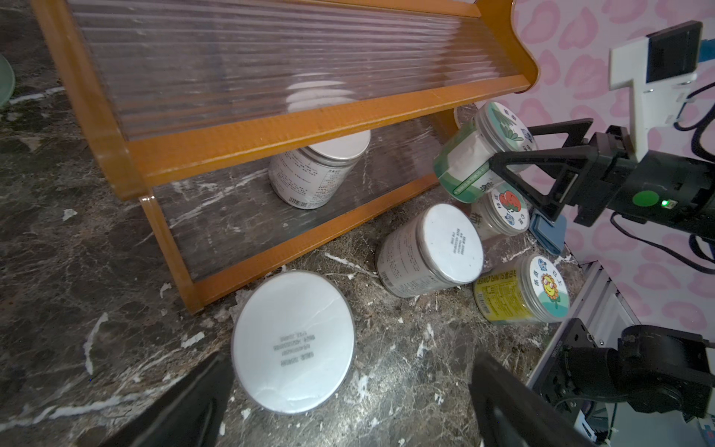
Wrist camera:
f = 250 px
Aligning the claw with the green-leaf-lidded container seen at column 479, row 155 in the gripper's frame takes 14.7 centimetres right and 2.4 centimetres up.
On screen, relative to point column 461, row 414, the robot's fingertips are higher.
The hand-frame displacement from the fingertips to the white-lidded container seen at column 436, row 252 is 8.7 centimetres right, 5.0 centimetres down and 14.9 centimetres forward.
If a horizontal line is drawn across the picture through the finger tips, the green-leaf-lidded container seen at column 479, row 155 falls above it.
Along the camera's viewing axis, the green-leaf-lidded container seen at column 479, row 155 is 28.2 centimetres out.
